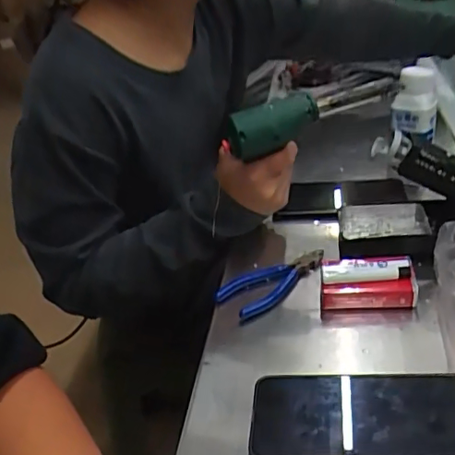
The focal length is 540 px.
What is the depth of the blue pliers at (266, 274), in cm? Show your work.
Edges: (216, 303), (323, 250)
Actual size across the line of sight ≈ 11.8 cm
Size in pixels = sqrt((323 - 216)^2 + (303 - 250)^2) = 119 px
Depth = focal length * actual size / size in pixels = 540 * 11.8 / 119 = 53.5 cm
